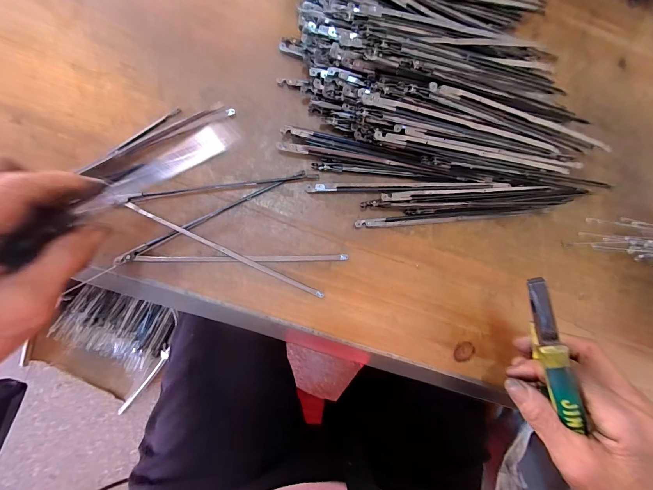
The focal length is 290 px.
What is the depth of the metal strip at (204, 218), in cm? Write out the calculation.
Edges: (113, 263), (312, 175)
Physical size ≈ 18.4 cm
Apparent size = √((312 − 113)² + (263 − 175)²) = 218 px
Distance from the camera = focal length × physical size / apparent size = 290 × 18.4 / 218 = 24.5 cm
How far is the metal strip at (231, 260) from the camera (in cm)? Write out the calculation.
Edges: (133, 259), (348, 257)
Physical size ≈ 18.4 cm
Apparent size = √((348 − 133)² + (259 − 257)²) = 215 px
Distance from the camera = focal length × physical size / apparent size = 290 × 18.4 / 215 = 24.8 cm
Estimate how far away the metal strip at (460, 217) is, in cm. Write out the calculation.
Edges: (353, 226), (548, 207)
Physical size ≈ 18.1 cm
Apparent size = √((548 − 353)² + (226 − 207)²) = 196 px
Distance from the camera = focal length × physical size / apparent size = 290 × 18.1 / 196 = 26.8 cm
